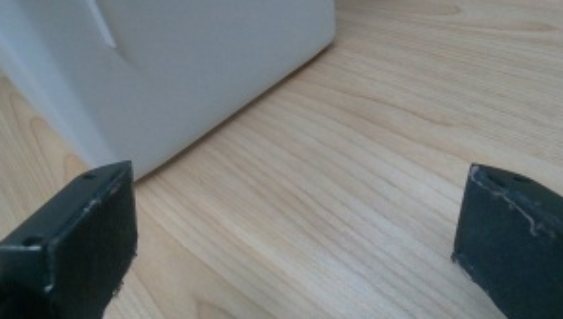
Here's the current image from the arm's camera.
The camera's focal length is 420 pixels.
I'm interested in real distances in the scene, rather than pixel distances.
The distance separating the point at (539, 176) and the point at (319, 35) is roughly 13 centimeters.
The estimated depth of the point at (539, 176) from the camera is 16 centimeters.
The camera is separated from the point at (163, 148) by 19 centimeters.
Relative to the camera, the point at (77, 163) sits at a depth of 21 centimeters.
